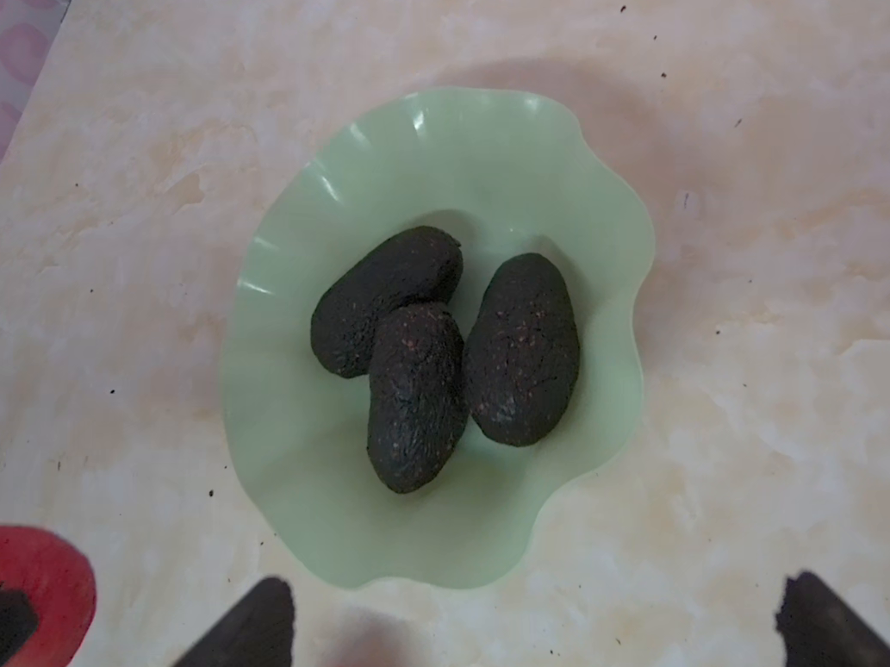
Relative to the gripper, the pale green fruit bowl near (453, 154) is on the left.
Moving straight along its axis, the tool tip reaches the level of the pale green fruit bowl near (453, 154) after 249 mm.
